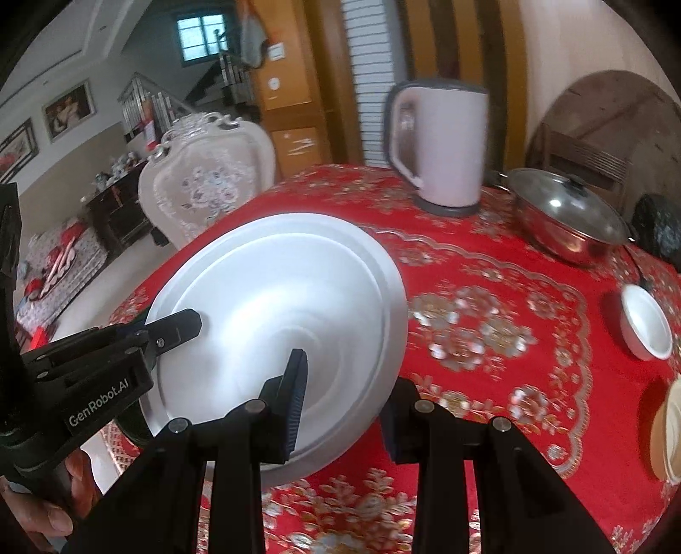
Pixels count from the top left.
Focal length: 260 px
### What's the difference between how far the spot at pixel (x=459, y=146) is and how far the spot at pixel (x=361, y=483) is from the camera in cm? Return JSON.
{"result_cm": 17.3}

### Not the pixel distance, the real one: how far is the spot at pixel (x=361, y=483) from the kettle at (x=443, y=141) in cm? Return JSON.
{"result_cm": 46.2}

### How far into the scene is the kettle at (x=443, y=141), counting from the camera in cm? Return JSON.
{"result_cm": 35.0}

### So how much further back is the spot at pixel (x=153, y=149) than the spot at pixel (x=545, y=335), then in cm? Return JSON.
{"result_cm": 180.8}

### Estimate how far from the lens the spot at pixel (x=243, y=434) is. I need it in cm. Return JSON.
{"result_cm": 6.5}

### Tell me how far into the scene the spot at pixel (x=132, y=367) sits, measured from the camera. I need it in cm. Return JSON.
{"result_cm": 7.9}

